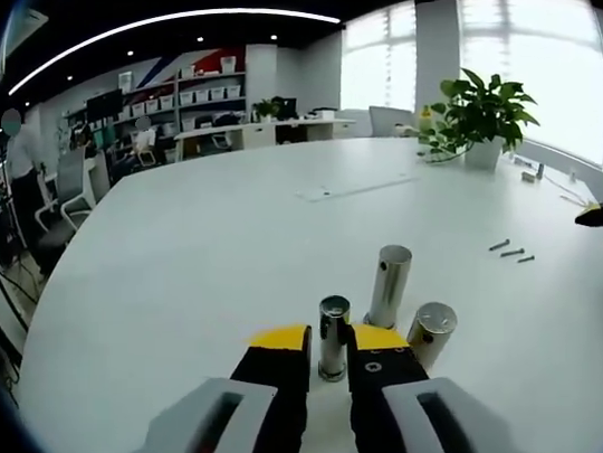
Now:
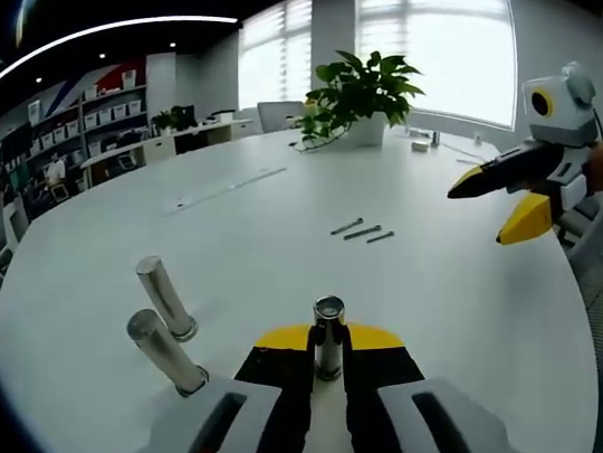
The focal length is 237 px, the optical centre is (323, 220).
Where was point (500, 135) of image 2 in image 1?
[593, 175]
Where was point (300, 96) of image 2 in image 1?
[407, 106]
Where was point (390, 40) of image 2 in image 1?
[494, 59]
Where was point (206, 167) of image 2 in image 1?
[334, 160]
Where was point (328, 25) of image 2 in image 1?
[433, 36]
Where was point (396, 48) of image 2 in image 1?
[501, 69]
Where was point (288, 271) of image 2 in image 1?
[465, 276]
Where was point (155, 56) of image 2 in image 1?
[256, 46]
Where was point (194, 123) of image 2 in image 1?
[296, 116]
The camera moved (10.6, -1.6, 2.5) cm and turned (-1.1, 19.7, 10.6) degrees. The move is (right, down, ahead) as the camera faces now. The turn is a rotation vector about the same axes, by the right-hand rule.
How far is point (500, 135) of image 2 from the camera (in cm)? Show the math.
Same point in image 1: (593, 175)
Lens distortion: too large to triangulate
Depth ≈ 168.8 cm
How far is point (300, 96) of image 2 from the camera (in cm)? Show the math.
Same point in image 1: (407, 106)
Lens distortion: too large to triangulate
Depth ≈ 305.2 cm
